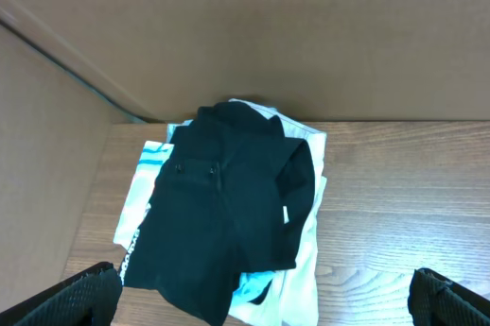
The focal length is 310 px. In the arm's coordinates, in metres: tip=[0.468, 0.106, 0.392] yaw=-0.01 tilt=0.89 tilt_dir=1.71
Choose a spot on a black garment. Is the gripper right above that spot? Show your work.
Black garment: pixel (237, 171)
Going straight down, the gripper lands at: (309, 302)
Offset right in the picture ≈ -0.066 m
Offset up in the picture ≈ 0.132 m
Picture right, in the arm's axes = (cos(yaw), sin(yaw)) = (cos(-0.01), sin(-0.01)) = (1.000, -0.010)
Picture up, in the arm's axes = (-sin(yaw), cos(yaw)) = (0.010, 1.000)
Move = offset right * picture right + offset up * picture up = -0.066 * (1.000, -0.010) + 0.132 * (0.010, 1.000) = (-0.065, 0.133) m
Target = tip + move = (0.468, 0.106) + (-0.065, 0.133) = (0.403, 0.239) m
Length of the move = sqrt((-0.065)^2 + 0.133^2) = 0.148 m
Lined up (within 0.02 m)? 0.148 >= 0.02, so no
